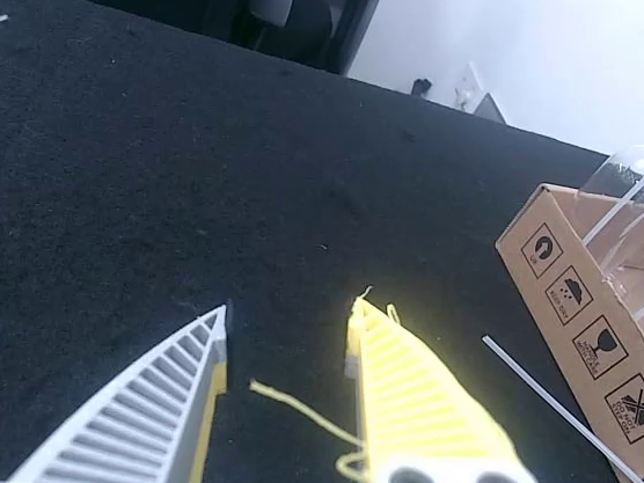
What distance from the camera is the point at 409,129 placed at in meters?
0.43

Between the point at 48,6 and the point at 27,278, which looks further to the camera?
the point at 48,6

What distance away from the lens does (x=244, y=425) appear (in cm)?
20.6

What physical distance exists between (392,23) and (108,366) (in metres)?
1.70

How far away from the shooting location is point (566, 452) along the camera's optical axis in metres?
0.25

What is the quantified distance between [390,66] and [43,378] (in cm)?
175.1

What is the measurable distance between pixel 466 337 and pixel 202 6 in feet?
2.02

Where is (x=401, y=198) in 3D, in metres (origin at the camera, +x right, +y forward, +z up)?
(0.053, 0.354, 0.029)

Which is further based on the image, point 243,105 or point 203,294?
point 243,105

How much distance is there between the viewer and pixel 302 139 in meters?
0.37

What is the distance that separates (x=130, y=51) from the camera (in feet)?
1.22

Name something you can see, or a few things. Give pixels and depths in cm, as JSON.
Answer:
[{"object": "spray tube", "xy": [563, 411], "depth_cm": 26.5}]

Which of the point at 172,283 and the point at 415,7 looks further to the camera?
the point at 415,7

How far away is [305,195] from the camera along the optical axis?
322 millimetres

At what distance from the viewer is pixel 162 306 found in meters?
0.23

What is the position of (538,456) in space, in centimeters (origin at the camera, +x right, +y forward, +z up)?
(9.6, 24.3, -9.6)

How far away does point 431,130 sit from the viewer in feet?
1.43

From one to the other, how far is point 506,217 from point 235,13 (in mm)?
553
